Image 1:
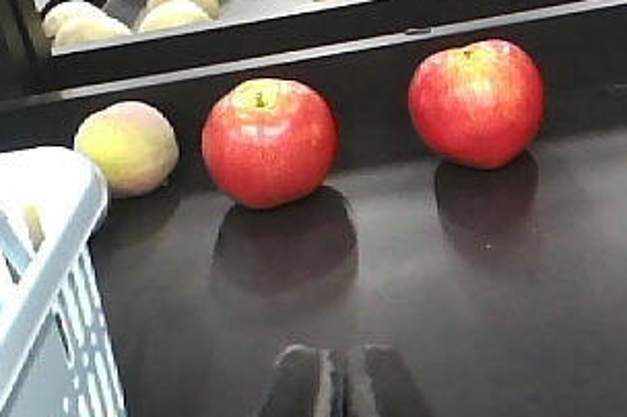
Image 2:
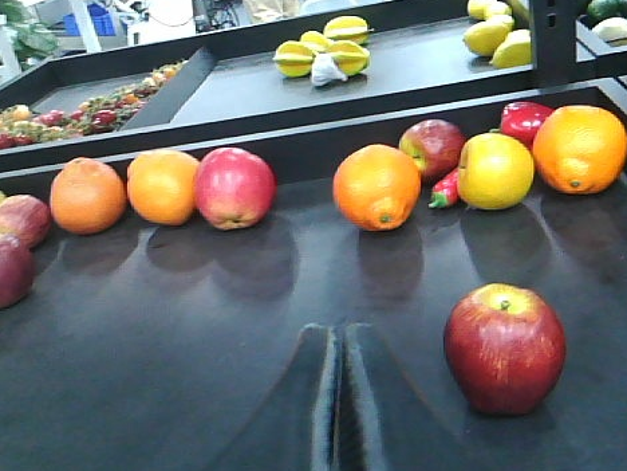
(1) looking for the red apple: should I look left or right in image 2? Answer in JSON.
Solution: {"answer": "right"}
